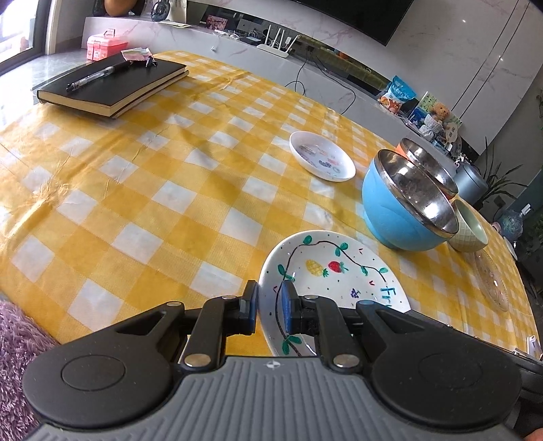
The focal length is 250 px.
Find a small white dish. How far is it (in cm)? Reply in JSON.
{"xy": [321, 160], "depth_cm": 32.5}
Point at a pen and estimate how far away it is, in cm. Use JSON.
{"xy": [96, 75], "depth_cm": 22.6}
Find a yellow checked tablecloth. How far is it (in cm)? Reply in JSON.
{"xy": [135, 189], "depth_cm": 18.4}
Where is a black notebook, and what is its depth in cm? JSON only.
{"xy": [112, 84], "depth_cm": 23.3}
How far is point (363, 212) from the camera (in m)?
0.29
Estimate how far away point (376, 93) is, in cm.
150.9
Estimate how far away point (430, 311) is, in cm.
22.8
